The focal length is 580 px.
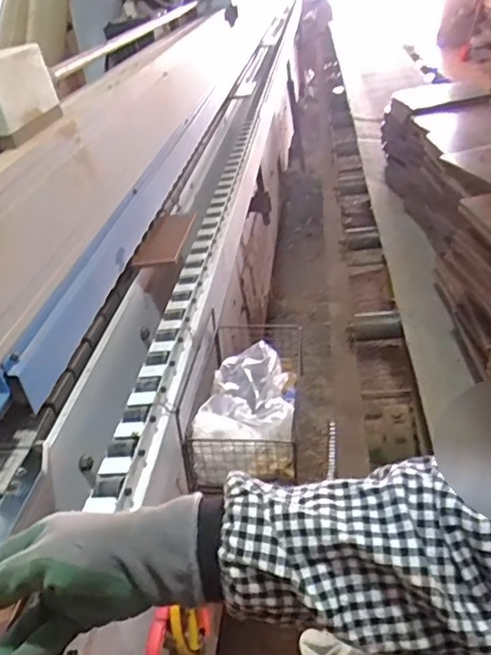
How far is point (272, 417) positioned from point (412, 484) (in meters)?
0.372

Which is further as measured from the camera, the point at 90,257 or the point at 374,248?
the point at 374,248

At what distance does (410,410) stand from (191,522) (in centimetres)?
107.0

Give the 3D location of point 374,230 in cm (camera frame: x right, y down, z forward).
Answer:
(35.3, -26.4, 158.1)

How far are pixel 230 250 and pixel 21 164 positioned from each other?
18.04 inches

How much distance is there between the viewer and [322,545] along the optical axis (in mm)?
336

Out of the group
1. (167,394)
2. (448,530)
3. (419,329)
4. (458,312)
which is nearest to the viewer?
(448,530)

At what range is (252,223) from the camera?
6.675 feet

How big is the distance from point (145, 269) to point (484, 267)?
50.4cm

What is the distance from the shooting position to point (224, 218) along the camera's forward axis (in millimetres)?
1105

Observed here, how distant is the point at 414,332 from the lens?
1068mm

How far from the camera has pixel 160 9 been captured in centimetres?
168.0

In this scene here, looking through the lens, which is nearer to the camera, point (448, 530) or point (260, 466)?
point (448, 530)

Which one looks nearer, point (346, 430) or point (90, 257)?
point (90, 257)

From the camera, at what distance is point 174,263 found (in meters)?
0.912

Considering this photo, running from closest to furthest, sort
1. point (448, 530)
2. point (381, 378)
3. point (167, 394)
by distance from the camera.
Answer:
point (448, 530) → point (167, 394) → point (381, 378)

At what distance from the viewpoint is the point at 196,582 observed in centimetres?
35.3

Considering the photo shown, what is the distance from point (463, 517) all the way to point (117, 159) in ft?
2.729

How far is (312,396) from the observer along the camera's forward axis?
2.098 m

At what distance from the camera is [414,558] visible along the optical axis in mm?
322

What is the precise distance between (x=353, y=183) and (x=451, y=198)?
39.85 inches

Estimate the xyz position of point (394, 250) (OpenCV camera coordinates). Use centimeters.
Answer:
(34.4, -17.7, 134.4)

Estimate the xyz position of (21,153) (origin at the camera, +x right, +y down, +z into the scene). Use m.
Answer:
(-0.255, -0.198, 0.666)
